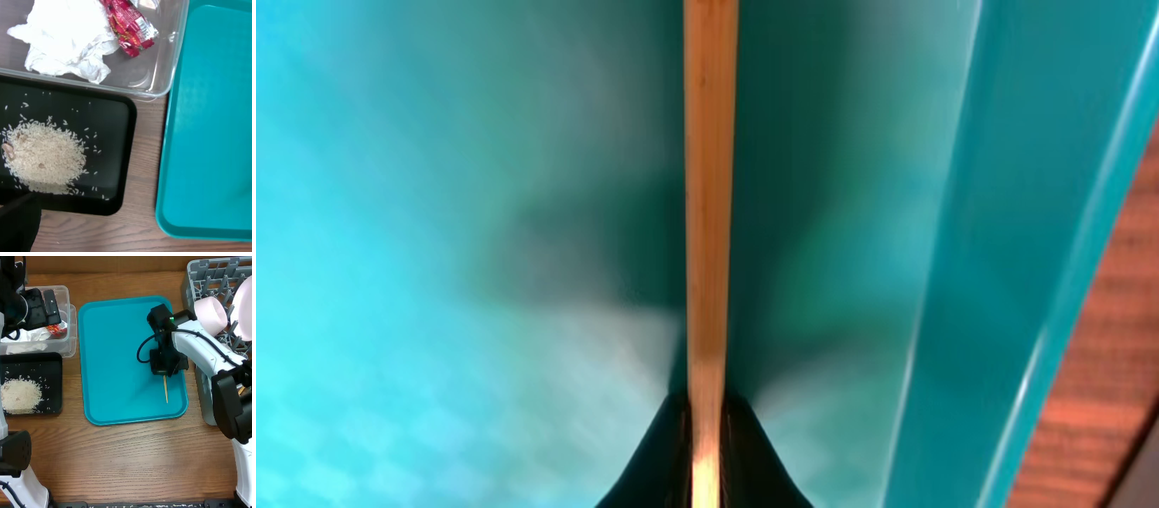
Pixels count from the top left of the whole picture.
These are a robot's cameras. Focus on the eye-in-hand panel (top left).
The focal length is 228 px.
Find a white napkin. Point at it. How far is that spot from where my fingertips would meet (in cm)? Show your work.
Where the fingertips would meet: at (148, 207), depth ≈ 9.5 cm
White napkin: at (65, 42), depth ≈ 33.2 cm
Forward = object depth - fingertip depth = 33.2 - 9.5 = 23.7 cm
Right of the fingertips ≈ -12.3 cm
Down from the fingertips ≈ -15.7 cm
Distance = √(forward² + right² + down²) = √(23.7² + (-12.3)² + (-15.7)²) = 31.0 cm
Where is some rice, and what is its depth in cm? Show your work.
Pixel: (40, 154)
Opposite edges: (1, 145), (86, 171)
Span in pixels = √((86 - 1)² + (171 - 145)²) = 89 px
Physical span ≈ 13.8 cm
Depth = focal length · physical span / span in pixels = 228 · 13.8 / 89 = 35.4 cm
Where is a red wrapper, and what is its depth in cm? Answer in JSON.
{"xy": [128, 25], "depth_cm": 33.7}
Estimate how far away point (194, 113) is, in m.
0.391
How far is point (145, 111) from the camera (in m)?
0.382
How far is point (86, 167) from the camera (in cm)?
37.8
